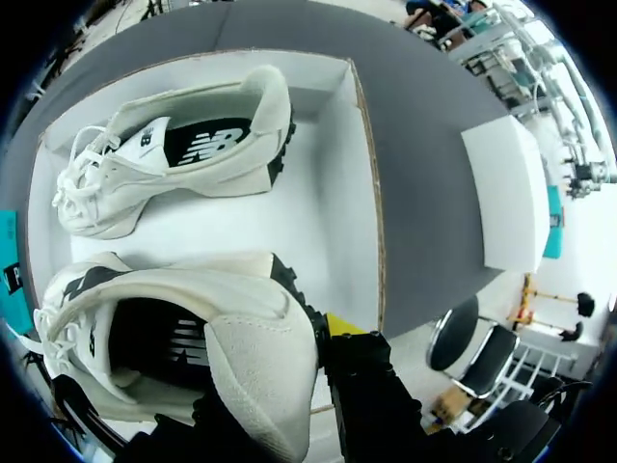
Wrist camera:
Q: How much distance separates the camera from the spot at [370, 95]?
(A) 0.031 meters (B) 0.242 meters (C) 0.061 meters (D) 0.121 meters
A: (B) 0.242 meters
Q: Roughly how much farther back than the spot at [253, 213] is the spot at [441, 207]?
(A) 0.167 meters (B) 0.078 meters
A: (B) 0.078 meters
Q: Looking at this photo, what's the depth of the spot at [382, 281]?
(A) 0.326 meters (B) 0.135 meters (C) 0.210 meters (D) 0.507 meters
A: (B) 0.135 meters
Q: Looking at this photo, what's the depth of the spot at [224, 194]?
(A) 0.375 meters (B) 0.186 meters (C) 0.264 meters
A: (B) 0.186 meters
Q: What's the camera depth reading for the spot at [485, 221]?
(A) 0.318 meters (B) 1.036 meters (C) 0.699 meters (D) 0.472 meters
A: (A) 0.318 meters
